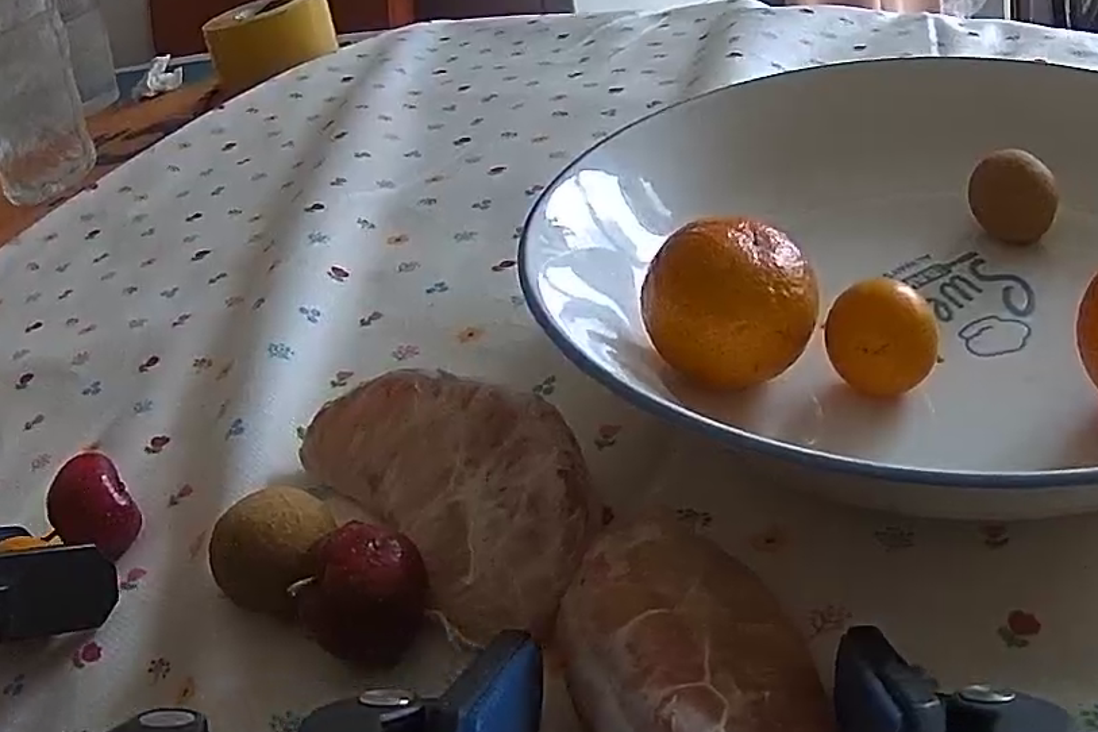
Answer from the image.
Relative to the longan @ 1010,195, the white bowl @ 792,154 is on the left in the image.
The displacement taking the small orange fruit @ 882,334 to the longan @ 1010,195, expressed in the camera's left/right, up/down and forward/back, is 1.9 inches right, 1.7 inches up and 2.1 inches forward.
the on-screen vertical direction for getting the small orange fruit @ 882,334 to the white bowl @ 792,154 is up
